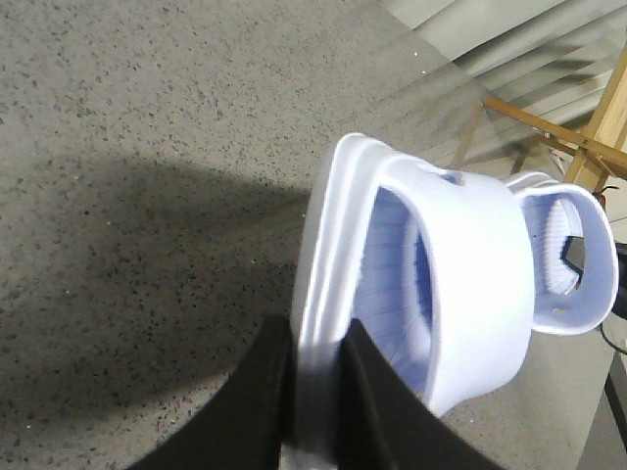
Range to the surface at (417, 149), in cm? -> 56 centimeters
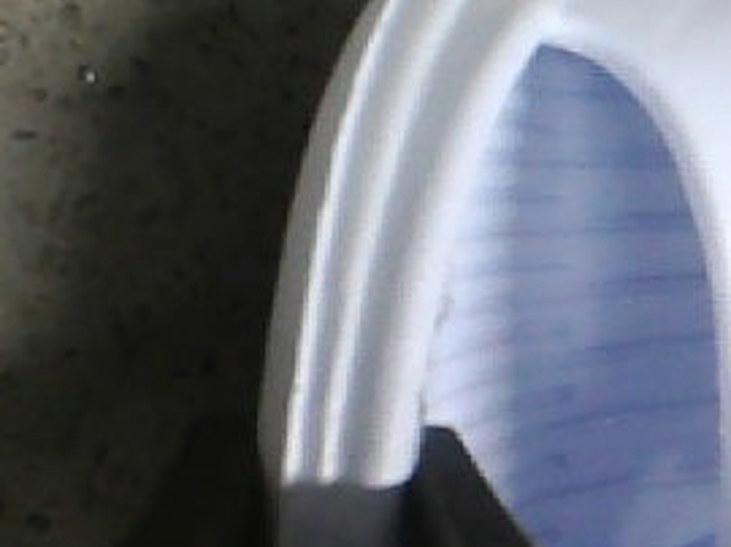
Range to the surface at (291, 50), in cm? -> 16 centimeters
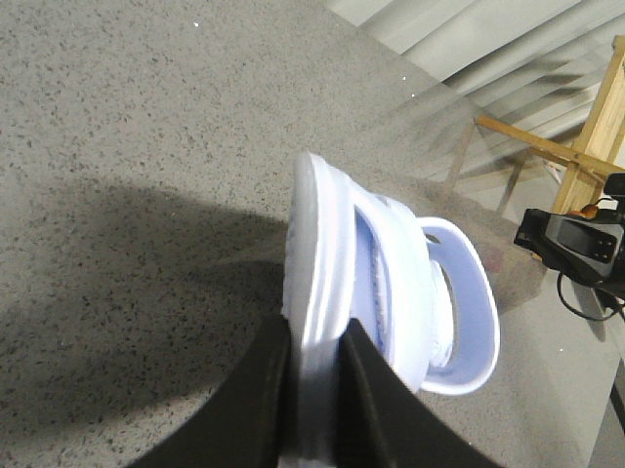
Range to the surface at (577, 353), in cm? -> 89 centimeters
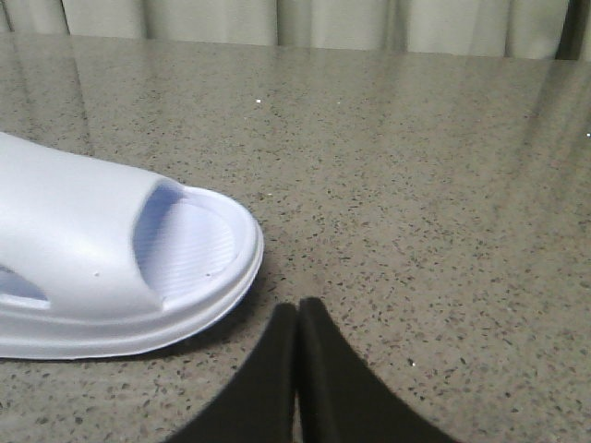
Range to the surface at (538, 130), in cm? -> 38 centimeters
